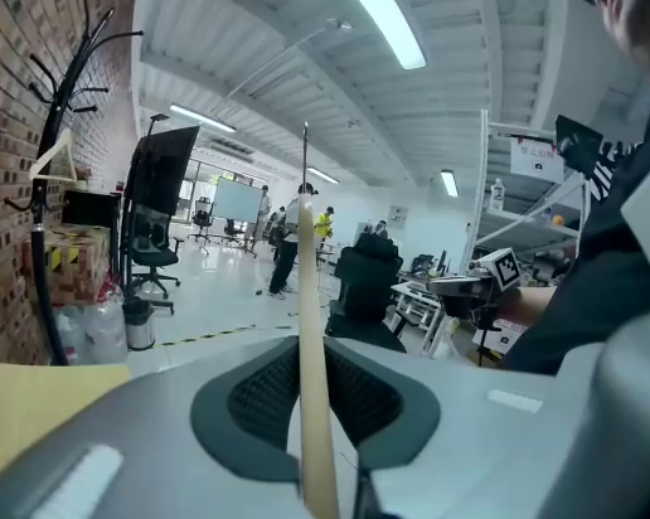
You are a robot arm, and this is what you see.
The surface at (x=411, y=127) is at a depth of 2.31 meters.
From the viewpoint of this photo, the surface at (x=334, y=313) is 1.47 meters away.
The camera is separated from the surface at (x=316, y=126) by 2.91 meters.
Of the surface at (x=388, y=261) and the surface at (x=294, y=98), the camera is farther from the surface at (x=294, y=98).
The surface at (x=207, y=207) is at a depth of 4.38 meters.
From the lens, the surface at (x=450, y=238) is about 3.85 meters away.
